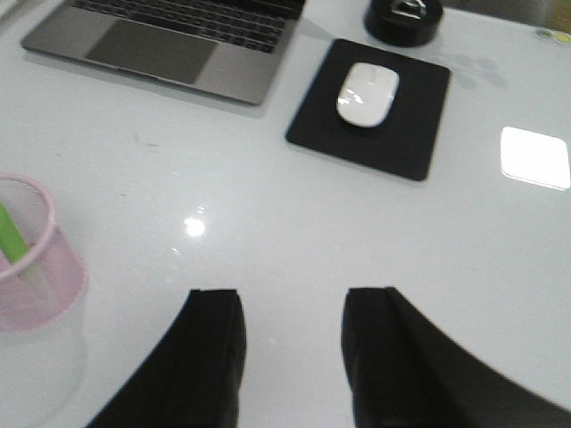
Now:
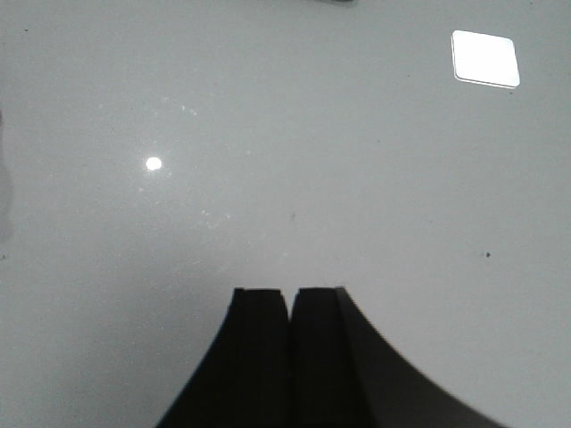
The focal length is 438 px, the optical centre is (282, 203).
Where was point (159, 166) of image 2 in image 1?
hidden
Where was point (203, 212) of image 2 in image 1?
[266, 411]
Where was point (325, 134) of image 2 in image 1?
hidden
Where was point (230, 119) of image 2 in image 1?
[299, 304]
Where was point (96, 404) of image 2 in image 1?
out of view
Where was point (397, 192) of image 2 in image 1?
hidden
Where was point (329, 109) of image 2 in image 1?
hidden
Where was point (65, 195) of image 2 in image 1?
hidden
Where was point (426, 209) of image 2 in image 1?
out of view
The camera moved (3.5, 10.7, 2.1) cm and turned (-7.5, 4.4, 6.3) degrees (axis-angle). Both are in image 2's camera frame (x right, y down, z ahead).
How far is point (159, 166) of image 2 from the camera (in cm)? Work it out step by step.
Same point in image 1: hidden, so can't triangulate
Depth by eye ≈ 34.3 cm
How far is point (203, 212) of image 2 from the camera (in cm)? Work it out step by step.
Same point in image 1: (266, 411)
Lens distortion: small
Corrected for the turn = (266, 411) rotated by (7.5, -4.4, -6.3) degrees = (253, 347)
Parallax in y = 347 − 212 = 135 px
Pixels from centre = 347 − 203 = 144 px
Depth = (focal length × move down − pixels from centre × move ahead) / parallax = (438 × 10.7 − 144 × 2.1) / 135 = (4686.6 − 302.4) / 135 = 4384.2 / 135 = 32.5 cm
